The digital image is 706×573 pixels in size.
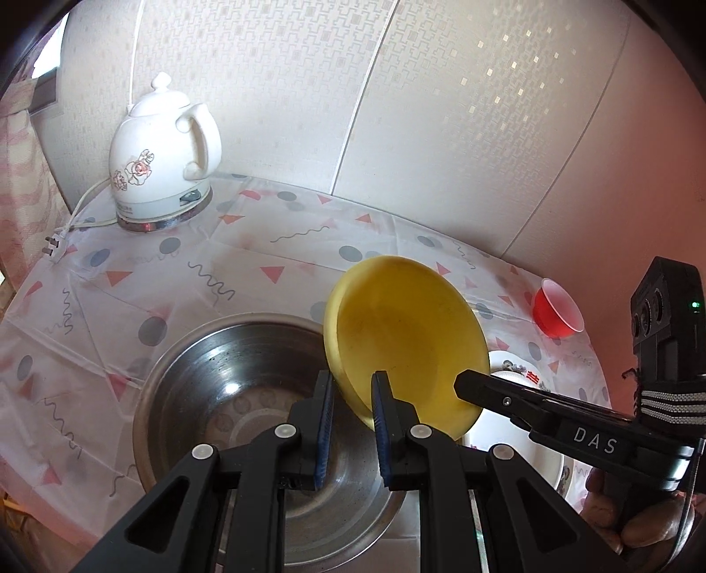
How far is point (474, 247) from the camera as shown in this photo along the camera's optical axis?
47.7 cm

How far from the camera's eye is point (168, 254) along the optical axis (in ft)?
0.838

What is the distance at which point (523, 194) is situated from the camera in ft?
1.351

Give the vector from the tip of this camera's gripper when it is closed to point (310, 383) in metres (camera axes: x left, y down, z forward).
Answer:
(0.031, 0.024, 0.073)

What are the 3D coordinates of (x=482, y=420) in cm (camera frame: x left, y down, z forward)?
(-12.9, 11.0, 22.8)

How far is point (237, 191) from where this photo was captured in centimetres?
36.1

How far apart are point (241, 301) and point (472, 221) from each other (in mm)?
437

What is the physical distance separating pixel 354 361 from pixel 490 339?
0.792ft

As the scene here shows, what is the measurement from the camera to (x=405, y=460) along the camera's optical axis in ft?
0.230

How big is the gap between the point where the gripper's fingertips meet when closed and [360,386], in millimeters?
26

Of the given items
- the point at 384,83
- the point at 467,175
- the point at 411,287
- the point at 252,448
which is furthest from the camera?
the point at 467,175

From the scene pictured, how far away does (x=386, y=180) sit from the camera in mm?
412

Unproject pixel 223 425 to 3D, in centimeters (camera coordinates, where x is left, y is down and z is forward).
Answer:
(9.5, 8.8, 17.3)

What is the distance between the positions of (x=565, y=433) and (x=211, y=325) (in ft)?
0.672

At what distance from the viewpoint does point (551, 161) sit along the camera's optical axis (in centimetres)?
34.5

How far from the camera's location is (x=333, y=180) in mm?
413

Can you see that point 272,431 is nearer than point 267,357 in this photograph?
Yes

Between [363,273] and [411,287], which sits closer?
[363,273]

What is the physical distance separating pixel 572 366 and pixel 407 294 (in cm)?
39.3

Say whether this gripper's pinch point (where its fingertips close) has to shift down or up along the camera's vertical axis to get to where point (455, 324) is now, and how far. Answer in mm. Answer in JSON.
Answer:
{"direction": "up", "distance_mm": 23}

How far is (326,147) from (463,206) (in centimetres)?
26.4

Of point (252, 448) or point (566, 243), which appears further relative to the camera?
point (566, 243)

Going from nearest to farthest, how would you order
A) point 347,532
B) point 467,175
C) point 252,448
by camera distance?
point 252,448
point 347,532
point 467,175

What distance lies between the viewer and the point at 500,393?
0.413 feet

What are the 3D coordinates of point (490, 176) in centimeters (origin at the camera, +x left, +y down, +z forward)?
(-24.5, -23.2, 39.2)

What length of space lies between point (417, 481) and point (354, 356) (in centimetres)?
10.1

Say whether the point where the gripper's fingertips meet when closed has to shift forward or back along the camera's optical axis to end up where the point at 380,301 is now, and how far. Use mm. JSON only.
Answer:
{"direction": "forward", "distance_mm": 52}
